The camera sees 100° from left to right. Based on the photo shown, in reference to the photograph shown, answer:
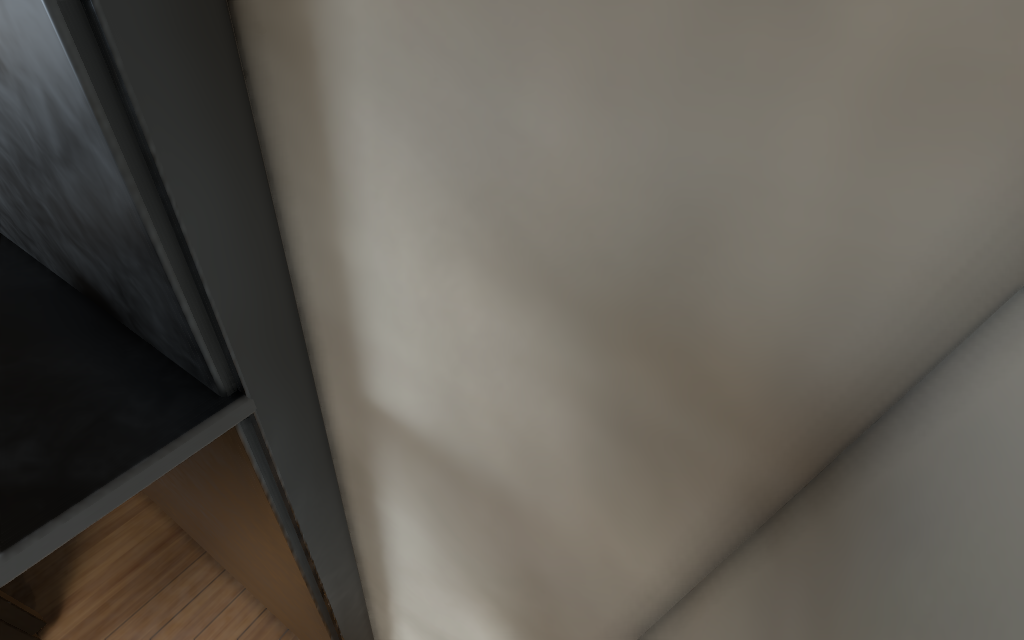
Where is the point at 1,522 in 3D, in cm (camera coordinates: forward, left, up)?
(42.4, 50.7, -20.1)

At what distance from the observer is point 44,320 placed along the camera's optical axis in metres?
0.628

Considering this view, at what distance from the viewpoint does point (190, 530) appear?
1.866 m

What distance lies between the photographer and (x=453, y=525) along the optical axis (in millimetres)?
689

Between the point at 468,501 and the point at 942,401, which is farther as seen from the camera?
the point at 468,501

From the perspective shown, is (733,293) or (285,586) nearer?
(733,293)

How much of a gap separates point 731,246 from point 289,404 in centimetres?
63.8

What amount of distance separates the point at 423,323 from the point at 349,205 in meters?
0.140

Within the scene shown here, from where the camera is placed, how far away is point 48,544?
0.433 metres

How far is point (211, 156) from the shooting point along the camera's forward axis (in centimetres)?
41.2

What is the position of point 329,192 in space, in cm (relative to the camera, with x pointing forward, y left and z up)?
(43.2, 18.4, 12.9)

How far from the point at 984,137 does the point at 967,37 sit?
4.3 cm

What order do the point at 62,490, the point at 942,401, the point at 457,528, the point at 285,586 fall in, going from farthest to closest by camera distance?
1. the point at 285,586
2. the point at 457,528
3. the point at 62,490
4. the point at 942,401

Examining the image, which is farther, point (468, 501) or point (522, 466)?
point (468, 501)

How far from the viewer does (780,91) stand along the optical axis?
0.214 meters

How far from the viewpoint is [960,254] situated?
0.689 ft

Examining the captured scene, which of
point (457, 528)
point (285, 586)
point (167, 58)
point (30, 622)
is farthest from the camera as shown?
point (30, 622)

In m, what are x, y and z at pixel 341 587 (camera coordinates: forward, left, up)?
(1.111, 0.443, -0.695)

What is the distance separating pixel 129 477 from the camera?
47.9 cm

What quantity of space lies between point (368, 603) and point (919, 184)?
5.206 ft

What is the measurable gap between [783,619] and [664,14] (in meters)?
0.359

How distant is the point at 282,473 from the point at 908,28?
84.8 cm

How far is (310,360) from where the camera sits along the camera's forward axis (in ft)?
2.146
